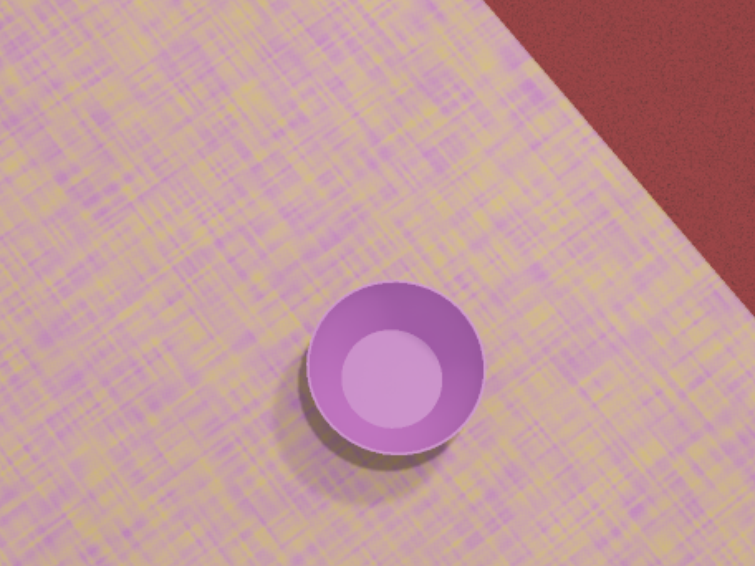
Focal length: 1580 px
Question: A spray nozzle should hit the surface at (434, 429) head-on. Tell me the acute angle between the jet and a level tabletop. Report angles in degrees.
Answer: 32

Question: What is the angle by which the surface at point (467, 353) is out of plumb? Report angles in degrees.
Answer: 30

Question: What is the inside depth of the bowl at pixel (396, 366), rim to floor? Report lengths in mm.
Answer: 27

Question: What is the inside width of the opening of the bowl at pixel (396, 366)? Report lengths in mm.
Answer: 79

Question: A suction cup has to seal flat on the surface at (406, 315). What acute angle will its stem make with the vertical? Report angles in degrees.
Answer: 56

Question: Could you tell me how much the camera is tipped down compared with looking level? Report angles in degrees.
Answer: 74

